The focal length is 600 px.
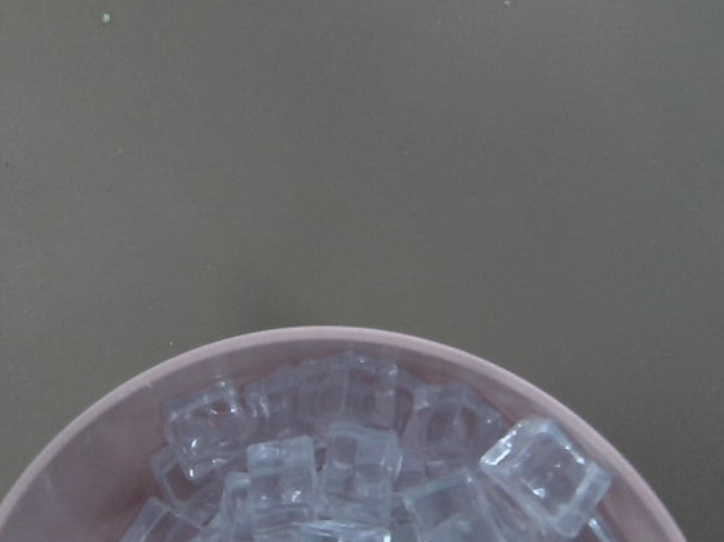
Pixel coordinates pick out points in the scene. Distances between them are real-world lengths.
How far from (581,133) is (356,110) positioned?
0.313 ft

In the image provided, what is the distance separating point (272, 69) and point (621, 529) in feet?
0.713

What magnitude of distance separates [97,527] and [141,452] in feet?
0.100

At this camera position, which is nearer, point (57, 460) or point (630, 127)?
point (57, 460)

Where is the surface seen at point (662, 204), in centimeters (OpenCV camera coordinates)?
(12.4, -2.8, 24.8)

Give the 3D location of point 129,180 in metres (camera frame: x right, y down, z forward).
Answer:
(-0.101, -0.040, 0.262)

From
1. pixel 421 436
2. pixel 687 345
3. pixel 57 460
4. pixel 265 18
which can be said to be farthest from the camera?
pixel 265 18

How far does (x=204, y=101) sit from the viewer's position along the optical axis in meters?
0.263

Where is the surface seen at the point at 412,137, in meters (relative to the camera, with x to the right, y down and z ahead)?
(0.021, -0.057, 0.256)

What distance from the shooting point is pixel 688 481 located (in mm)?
237

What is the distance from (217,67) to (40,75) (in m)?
0.080

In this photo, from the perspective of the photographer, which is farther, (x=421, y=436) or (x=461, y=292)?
(x=461, y=292)

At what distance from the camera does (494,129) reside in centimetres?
25.4

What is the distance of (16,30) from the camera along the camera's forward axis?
0.888 feet

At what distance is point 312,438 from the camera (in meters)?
0.182

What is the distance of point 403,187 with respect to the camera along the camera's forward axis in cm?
25.5

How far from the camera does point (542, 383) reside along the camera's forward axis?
0.801 ft

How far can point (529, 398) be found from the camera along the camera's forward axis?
152 mm

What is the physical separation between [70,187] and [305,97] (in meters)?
0.110

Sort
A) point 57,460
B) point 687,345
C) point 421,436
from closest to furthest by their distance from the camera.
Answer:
1. point 57,460
2. point 421,436
3. point 687,345

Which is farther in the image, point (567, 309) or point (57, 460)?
point (567, 309)

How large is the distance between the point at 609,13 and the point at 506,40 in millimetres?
45

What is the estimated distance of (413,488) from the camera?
17.6 centimetres
